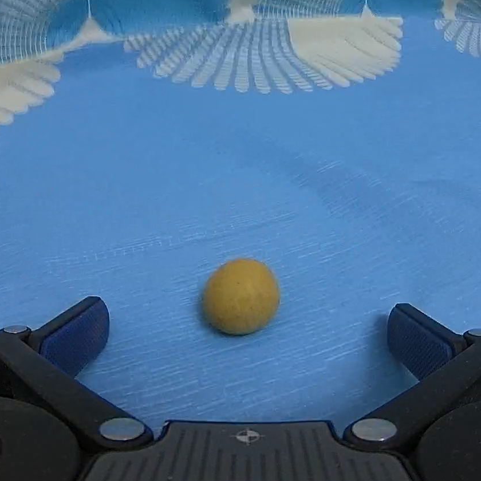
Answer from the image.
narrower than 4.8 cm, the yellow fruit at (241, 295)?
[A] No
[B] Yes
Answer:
B
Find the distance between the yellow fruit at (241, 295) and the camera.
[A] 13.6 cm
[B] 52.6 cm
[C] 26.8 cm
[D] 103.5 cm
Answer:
A
